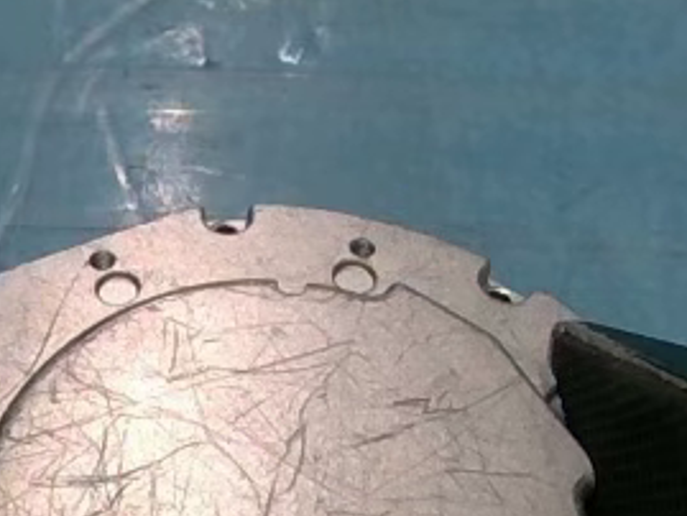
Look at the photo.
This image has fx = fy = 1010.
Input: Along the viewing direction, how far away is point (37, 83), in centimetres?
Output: 20.1 cm
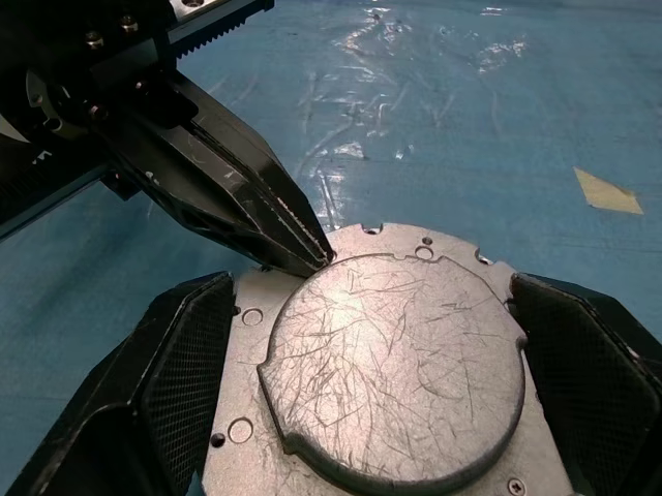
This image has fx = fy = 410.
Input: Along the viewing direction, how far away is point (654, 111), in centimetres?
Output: 24.5 cm
